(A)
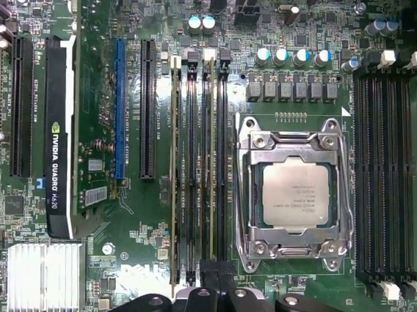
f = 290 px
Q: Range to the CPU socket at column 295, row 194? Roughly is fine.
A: The depth is 0.19 m.
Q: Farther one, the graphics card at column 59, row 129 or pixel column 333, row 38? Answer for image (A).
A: The more distant is pixel column 333, row 38.
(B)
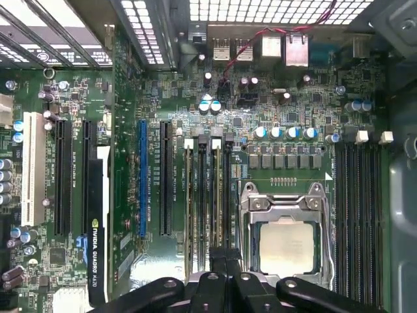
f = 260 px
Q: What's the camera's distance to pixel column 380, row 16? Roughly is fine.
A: About 0.16 m.
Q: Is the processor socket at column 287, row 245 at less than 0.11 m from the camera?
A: No.
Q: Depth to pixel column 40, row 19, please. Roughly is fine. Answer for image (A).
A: Looks like 0.19 m.
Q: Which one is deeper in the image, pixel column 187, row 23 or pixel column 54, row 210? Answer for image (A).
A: Pixel column 187, row 23 is further.
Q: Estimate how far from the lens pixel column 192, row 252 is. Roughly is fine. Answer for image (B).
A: Pixel column 192, row 252 sits about 0.21 m away.
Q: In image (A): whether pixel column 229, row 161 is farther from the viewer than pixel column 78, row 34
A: Yes.
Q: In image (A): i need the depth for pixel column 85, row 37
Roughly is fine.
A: About 0.13 m.
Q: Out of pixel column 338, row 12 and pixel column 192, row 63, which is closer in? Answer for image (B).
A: Pixel column 338, row 12 is closer.
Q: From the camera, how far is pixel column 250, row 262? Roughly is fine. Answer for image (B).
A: It's roughly 0.21 m from the lens.
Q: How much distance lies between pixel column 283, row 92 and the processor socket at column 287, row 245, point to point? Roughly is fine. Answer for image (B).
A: 0.12 m or so.
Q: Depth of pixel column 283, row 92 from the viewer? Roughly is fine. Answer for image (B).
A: It's roughly 0.21 m from the lens.
